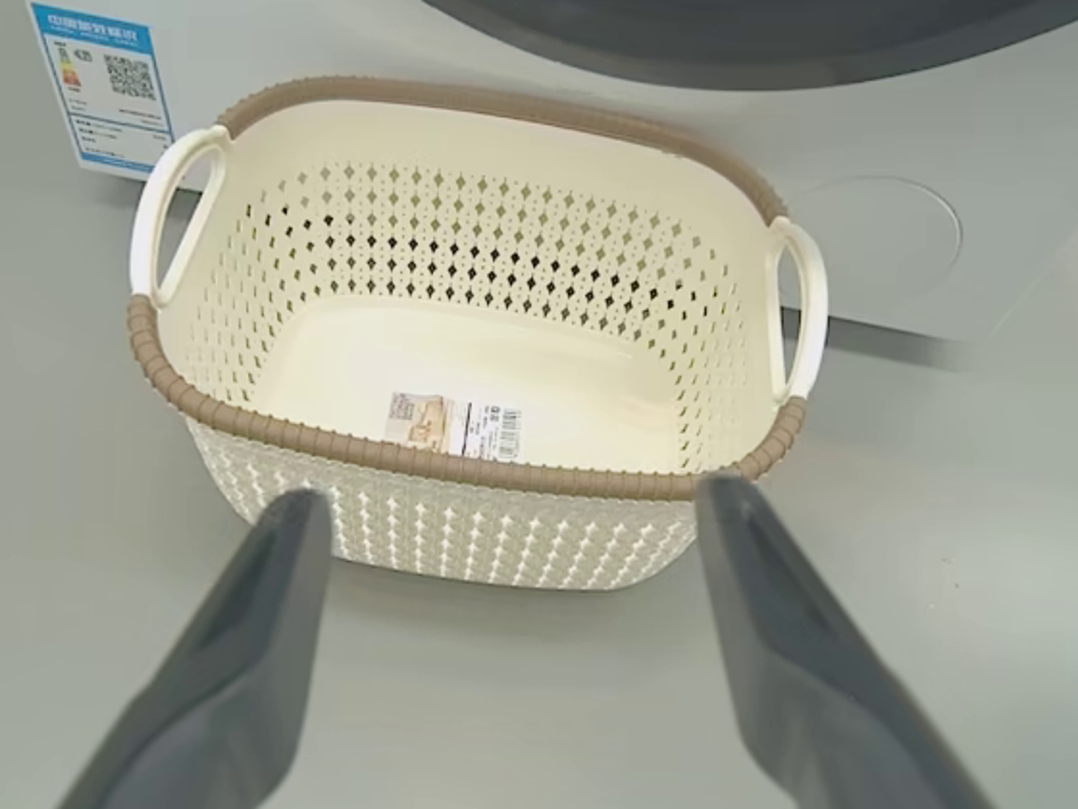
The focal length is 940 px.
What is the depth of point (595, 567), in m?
0.402
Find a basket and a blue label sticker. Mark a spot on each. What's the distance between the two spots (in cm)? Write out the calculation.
Basket: pixel (457, 330), depth: about 54.3 cm
Blue label sticker: pixel (97, 51), depth: about 49.6 cm
Difference across the image: about 24.1 cm
Depth difference = 54.3 - 49.6 = 4.7 cm
Straight-line distance = sqrt(difference across the image^2 + depth difference^2) = sqrt(24.1^2 + 4.7^2) = 24.6 cm
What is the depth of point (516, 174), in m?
0.491
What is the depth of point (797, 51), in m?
0.386
